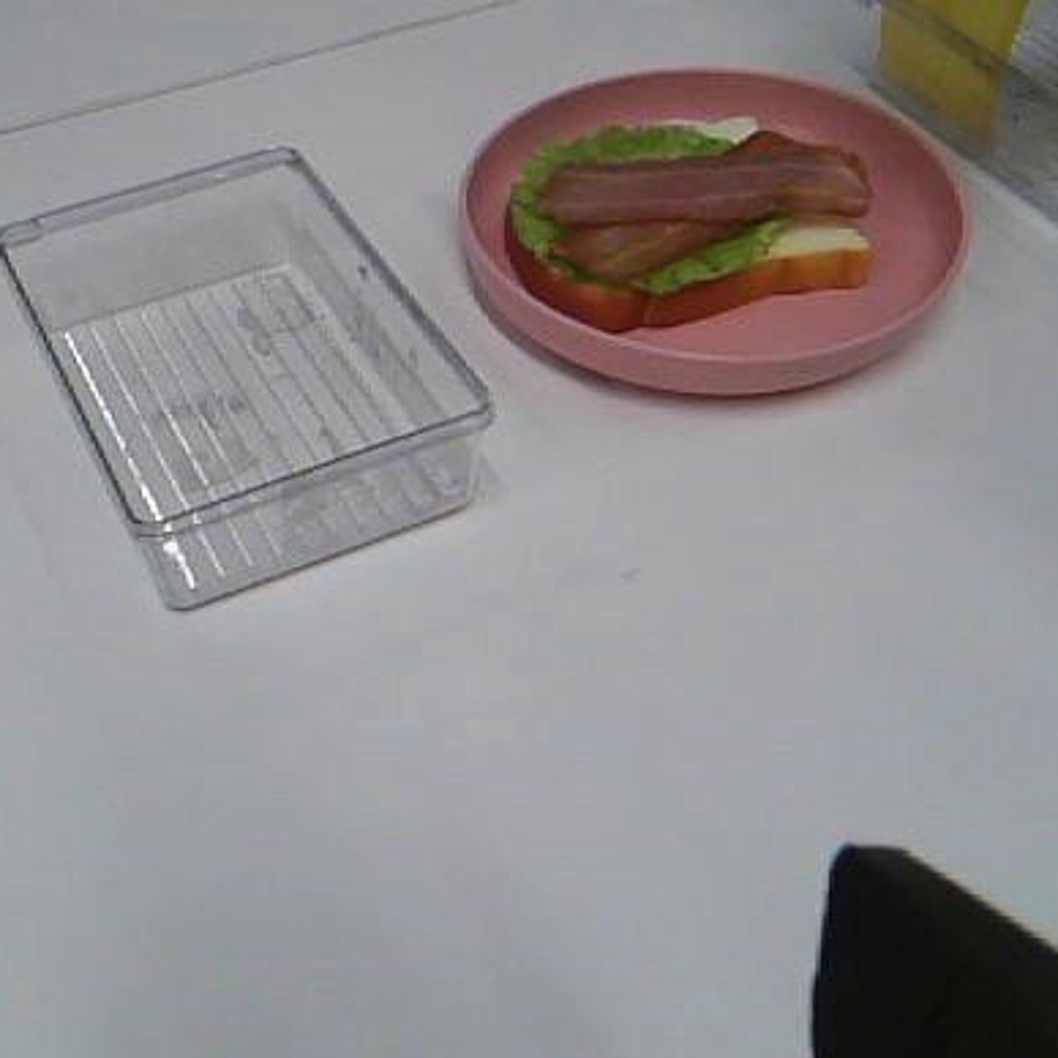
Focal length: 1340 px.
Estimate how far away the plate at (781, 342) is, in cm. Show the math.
Physical size ≈ 20.4 cm
Opposite edges: (464, 231), (966, 231)
Apparent size = 966 - 464 = 502 px
Distance = focal length * physical size / apparent size = 1340 * 20.4 / 502 = 54.5 cm
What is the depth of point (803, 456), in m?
0.510
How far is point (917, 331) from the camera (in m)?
0.555
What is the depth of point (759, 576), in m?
0.472
